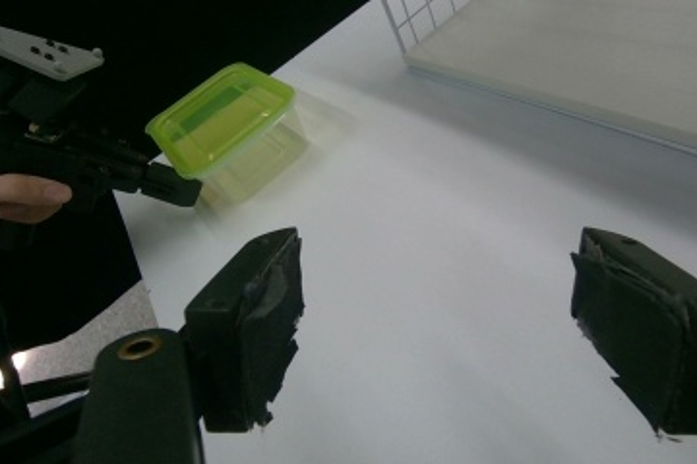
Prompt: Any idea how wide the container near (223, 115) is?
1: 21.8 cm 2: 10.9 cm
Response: 2

